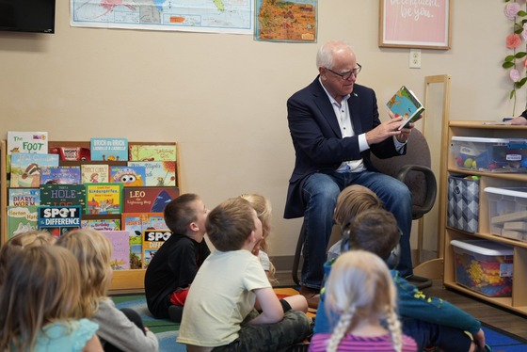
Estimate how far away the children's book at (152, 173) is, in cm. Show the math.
Opposite edges: (127, 165), (176, 165)
Physical size ≈ 27.4 cm
Apparent size = 176 - 127 = 49 px
Focal length ≈ 710 px
Depth = focal length * physical size / apparent size = 710 * 27.4 / 49 = 397.0 cm
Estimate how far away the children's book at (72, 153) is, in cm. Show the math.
Opposite edges: (50, 153), (90, 153)
Physical size ≈ 21.9 cm
Apparent size = 90 - 50 = 40 px
Depth = focal length * physical size / apparent size = 710 * 21.9 / 40 = 388.7 cm
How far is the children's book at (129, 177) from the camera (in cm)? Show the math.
Opposite edges: (109, 176), (145, 176)
Physical size ≈ 20.1 cm
Apparent size = 145 - 109 = 36 px
Depth = focal length * physical size / apparent size = 710 * 20.1 / 36 = 396.4 cm
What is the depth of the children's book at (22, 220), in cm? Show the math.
Opposite edges: (9, 206), (9, 238)
Physical size ≈ 17.0 cm
Apparent size = 238 - 206 = 32 px
Depth = focal length * physical size / apparent size = 710 * 17.0 / 32 = 377.2 cm
